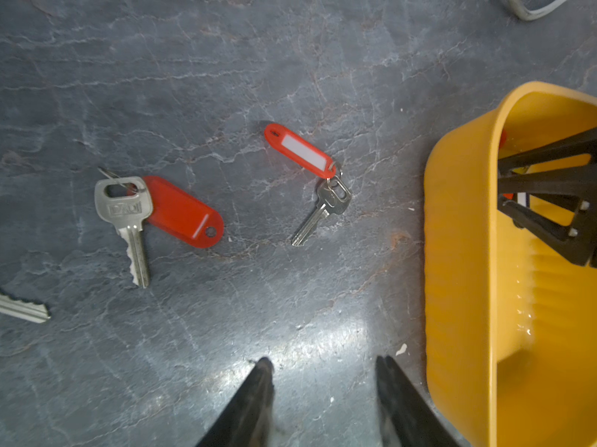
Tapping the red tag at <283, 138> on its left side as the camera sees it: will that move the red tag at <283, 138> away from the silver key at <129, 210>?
Yes
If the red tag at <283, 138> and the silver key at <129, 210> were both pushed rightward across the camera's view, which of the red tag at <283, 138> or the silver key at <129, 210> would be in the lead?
The red tag
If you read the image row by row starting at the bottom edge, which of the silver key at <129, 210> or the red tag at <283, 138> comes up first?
The silver key
